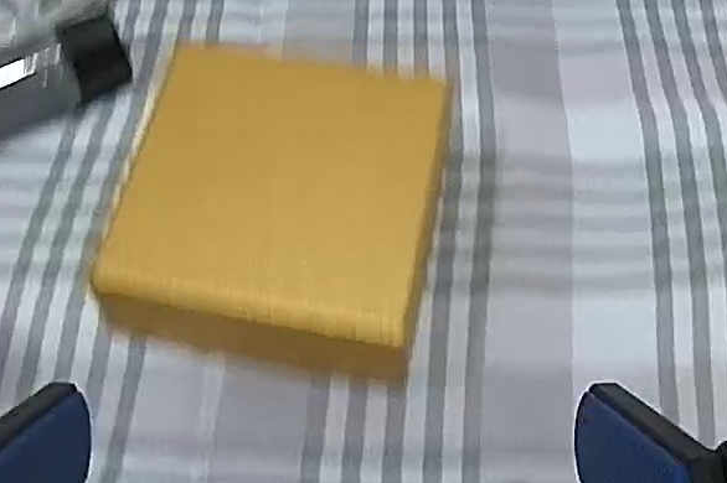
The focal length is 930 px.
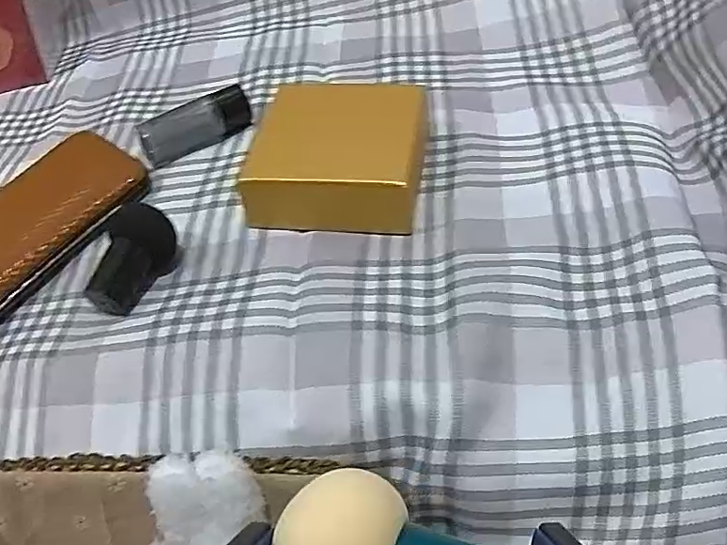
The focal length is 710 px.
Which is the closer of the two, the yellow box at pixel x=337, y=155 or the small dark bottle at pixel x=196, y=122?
the yellow box

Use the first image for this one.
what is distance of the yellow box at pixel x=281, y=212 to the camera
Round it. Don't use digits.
ten inches

